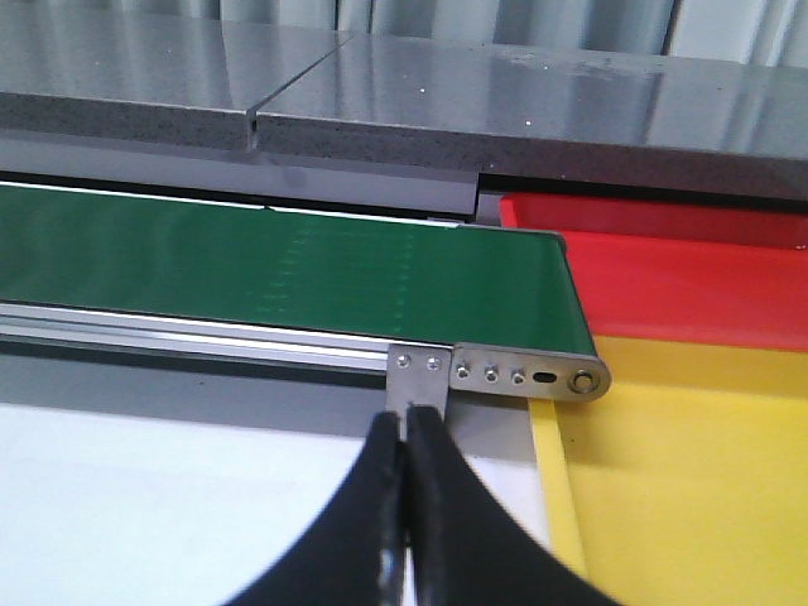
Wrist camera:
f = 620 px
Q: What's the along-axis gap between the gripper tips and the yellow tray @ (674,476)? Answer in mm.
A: Looks like 184 mm.
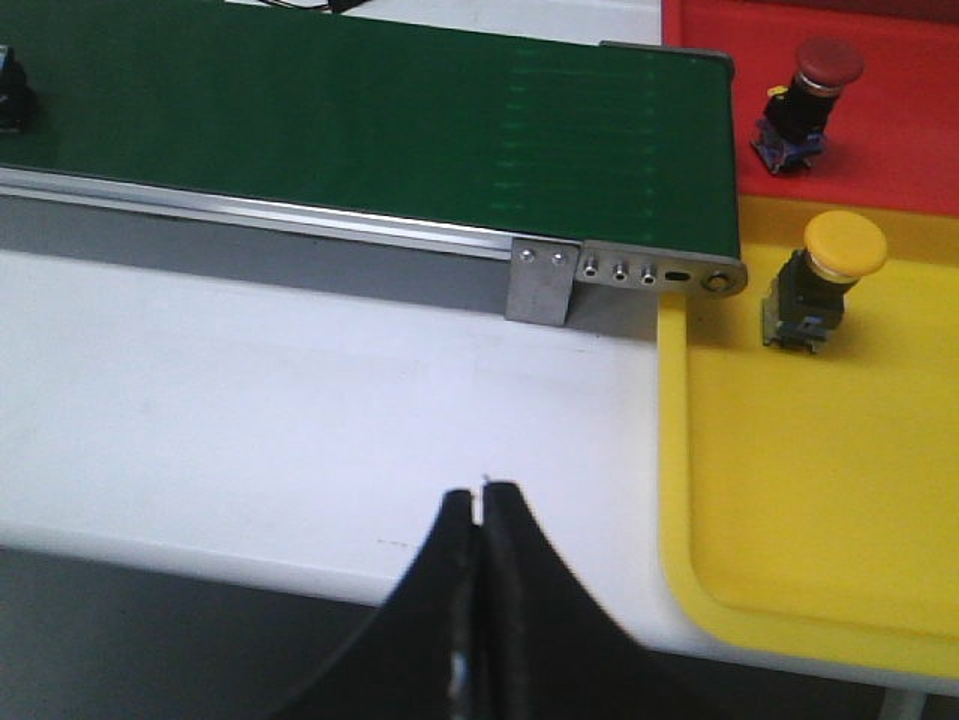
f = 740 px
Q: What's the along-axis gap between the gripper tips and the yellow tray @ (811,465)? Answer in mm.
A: Looks like 224 mm.
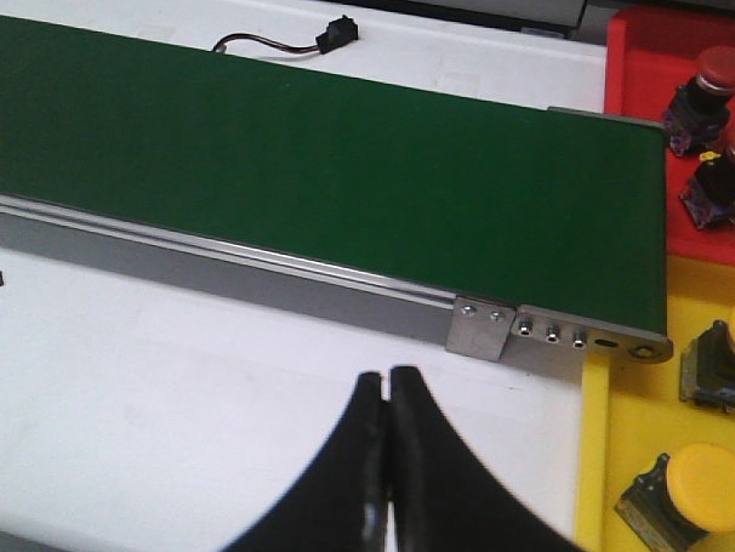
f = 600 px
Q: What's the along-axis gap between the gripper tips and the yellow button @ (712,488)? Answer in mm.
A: Looks like 111 mm.
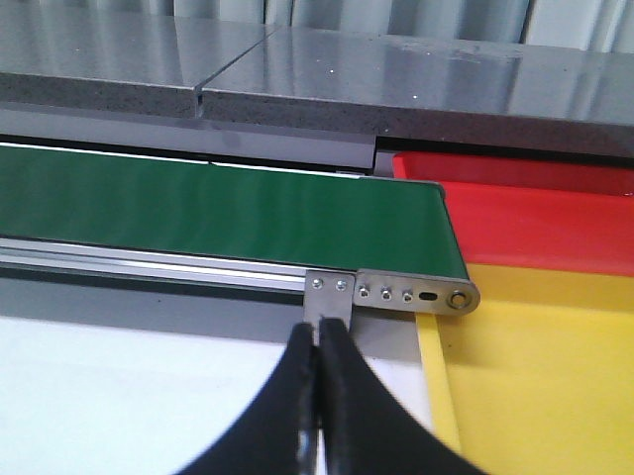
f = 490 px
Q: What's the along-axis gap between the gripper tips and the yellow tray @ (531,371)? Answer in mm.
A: Looks like 187 mm.
